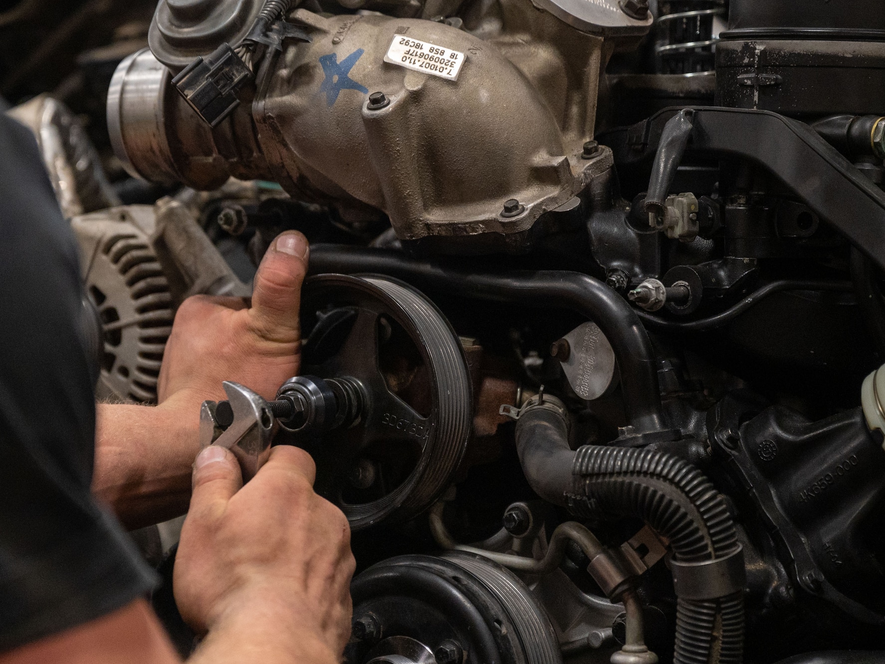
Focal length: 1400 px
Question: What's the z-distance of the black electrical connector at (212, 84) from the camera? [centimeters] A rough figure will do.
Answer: 87 cm

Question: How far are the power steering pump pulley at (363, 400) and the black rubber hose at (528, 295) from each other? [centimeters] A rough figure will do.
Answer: 12 cm

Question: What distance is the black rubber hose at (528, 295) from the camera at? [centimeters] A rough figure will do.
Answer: 83 cm

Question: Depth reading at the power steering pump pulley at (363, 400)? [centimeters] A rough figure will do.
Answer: 86 cm

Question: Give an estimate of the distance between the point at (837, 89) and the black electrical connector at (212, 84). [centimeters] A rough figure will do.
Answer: 37 cm

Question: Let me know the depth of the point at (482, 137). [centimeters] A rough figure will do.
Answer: 82 cm

